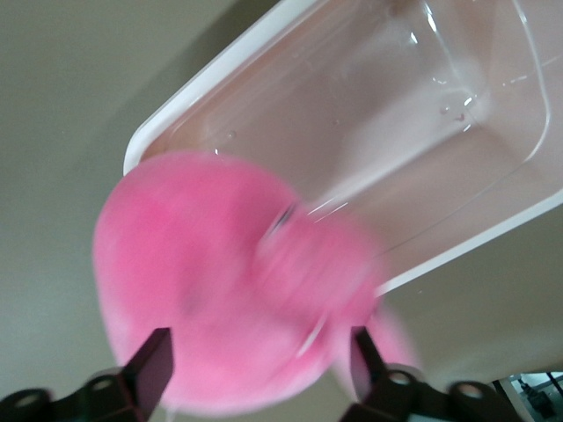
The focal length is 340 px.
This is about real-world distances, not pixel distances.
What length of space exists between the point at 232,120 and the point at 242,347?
0.871ft

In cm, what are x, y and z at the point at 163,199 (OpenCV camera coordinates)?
(-6.4, -0.7, 18.2)

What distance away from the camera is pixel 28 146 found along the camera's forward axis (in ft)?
1.30

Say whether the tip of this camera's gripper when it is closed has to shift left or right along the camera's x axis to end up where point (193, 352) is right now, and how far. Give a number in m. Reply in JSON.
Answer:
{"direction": "left", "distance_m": 0.035}

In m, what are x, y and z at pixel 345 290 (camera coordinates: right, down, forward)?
(0.031, 0.039, 0.172)

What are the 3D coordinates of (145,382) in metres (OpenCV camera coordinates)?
(-0.050, 0.061, 0.121)

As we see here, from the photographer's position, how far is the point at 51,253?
47.1 centimetres

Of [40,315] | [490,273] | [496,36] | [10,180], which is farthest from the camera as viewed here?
[40,315]

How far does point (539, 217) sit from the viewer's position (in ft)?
1.37

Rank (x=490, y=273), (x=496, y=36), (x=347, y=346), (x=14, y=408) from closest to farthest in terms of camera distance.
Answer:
(x=14, y=408), (x=347, y=346), (x=496, y=36), (x=490, y=273)

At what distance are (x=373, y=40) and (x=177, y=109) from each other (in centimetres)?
21.3

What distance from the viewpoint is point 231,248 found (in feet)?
0.59

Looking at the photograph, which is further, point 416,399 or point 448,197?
point 448,197

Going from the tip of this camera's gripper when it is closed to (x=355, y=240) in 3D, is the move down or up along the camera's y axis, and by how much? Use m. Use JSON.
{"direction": "up", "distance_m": 0.045}

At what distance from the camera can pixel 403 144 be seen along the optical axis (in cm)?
38.3

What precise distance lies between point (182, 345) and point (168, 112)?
0.16 m

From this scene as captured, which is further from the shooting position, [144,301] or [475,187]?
[475,187]

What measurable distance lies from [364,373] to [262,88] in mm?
306

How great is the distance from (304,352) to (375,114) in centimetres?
28.1

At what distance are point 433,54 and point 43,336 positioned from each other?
688mm

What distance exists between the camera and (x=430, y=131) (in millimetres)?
375

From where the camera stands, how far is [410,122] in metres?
0.37

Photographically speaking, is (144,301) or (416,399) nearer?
(416,399)

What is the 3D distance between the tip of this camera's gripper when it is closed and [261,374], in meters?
0.02

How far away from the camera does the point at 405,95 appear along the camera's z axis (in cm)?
35.9

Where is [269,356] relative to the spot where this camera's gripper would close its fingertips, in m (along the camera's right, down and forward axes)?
(0.004, 0.012, 0.005)

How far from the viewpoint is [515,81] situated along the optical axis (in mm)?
331
